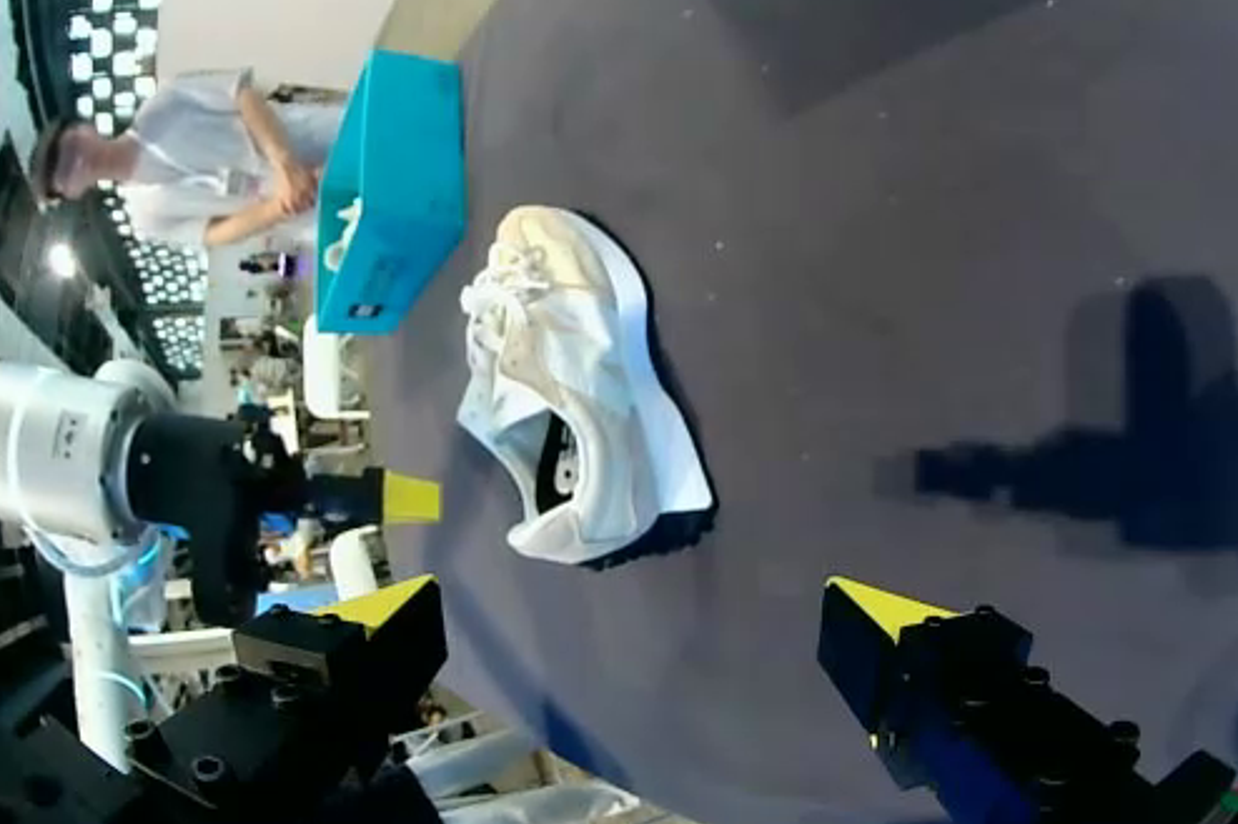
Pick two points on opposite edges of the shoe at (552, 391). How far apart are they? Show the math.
True size ≈ 13.6 cm
Endpoints: (460, 421), (653, 359)
Size in the image = √((653 − 460)² + (421 − 359)²) = 203 px
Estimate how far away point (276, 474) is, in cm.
22.4
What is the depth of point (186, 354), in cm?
556.5
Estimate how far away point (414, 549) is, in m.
0.839
